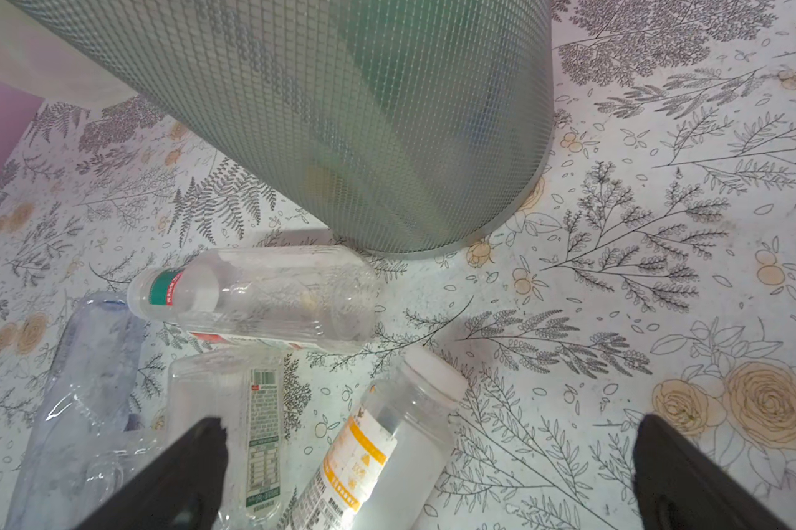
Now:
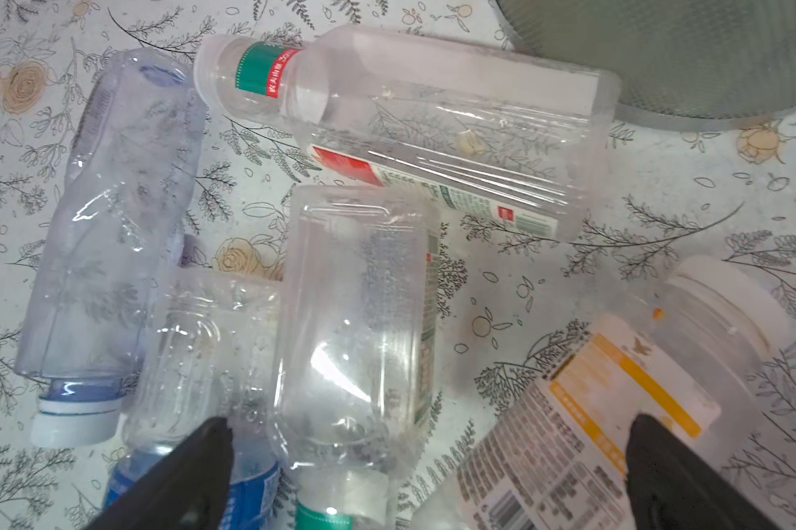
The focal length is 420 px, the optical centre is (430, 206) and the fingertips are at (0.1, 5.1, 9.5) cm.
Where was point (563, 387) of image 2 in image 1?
[328, 456]
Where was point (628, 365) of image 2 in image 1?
[354, 429]
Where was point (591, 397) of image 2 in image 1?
[335, 456]
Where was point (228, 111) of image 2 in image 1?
[154, 318]
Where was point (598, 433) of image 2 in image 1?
[333, 477]
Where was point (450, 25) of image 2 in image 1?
[297, 221]
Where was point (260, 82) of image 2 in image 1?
[162, 297]
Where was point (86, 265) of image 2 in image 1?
[65, 456]
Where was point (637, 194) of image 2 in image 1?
[411, 307]
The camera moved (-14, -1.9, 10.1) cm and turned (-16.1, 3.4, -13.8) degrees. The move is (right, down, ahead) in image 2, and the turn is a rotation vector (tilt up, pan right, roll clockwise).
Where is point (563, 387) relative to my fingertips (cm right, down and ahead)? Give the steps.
In image 1: (328, 456)
Lens distortion: small
With the camera's turn undone = (328, 456) rotated by (16.1, -3.4, 13.8) degrees = (275, 290)
Shift in x = 275 - 563 = -288 px
Pixels from centre = 275 - 430 = -155 px
Depth = (focal length × move right - pixels from centre × move ahead) / shift = (420 × (-14) - (-155) × 10.1) / (-288) = (-5880 - (-1565.5)) / (-288) = -4314.5 / (-288) = 15.0 cm
Right of the camera ≈ 4.8 cm
Down from the camera ≈ 6.0 cm
From the fingertips = (right, down, depth) - fingertips = (4.8, 6.0, 15.0) - (0.1, 5.1, 9.5) = (4.7, 0.9, 5.5) cm
Between the fingers? no
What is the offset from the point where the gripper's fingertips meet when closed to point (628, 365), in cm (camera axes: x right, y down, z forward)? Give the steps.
In image 1: (354, 429)
Lens distortion: small
With the camera's turn undone = (354, 429) rotated by (16.1, -3.4, 13.8) degrees = (303, 273)
Shift in x = 303 - 628 = -325 px
Pixels from centre = 303 - 430 = -127 px
Depth = (focal length × move right - pixels from centre × move ahead) / shift = (420 × (-14) - (-127) × 10.1) / (-325) = (-5880 - (-1282.7)) / (-325) = -4597.3 / (-325) = 14.1 cm
Right of the camera ≈ 6.7 cm
Down from the camera ≈ 5.0 cm
From the fingertips = (right, down, depth) - fingertips = (6.7, 5.0, 14.1) - (0.1, 5.1, 9.5) = (6.6, -0.1, 4.6) cm
Between the fingers? no
